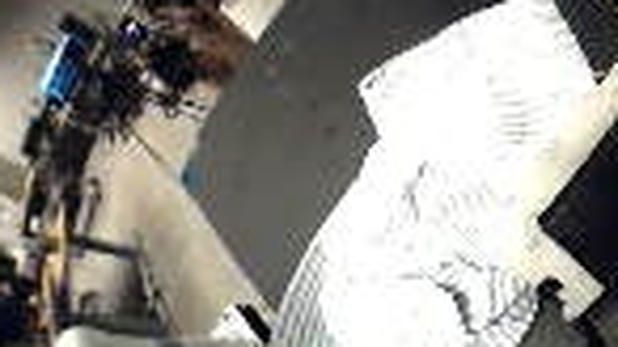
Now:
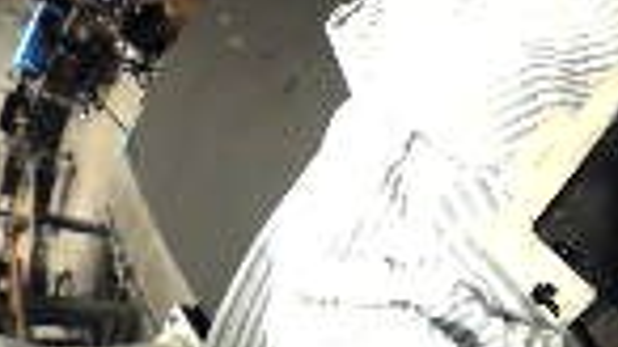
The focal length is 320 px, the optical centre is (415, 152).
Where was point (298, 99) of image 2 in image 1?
[336, 141]
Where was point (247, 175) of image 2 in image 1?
[301, 196]
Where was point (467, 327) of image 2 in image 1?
[460, 291]
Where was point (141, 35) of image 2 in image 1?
[168, 69]
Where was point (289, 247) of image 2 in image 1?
[335, 248]
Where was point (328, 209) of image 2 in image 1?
[365, 218]
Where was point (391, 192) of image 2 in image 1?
[409, 204]
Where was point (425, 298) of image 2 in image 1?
[432, 271]
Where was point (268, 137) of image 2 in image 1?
[317, 168]
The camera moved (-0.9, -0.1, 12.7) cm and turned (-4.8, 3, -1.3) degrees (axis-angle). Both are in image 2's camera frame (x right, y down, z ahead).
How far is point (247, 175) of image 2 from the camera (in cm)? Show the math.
Same point in image 1: (301, 196)
Lens distortion: too large to triangulate
Depth by eye ≈ 33.5 cm
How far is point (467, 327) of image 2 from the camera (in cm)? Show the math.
Same point in image 1: (460, 291)
Lens distortion: too large to triangulate
Depth by eye ≈ 19.9 cm
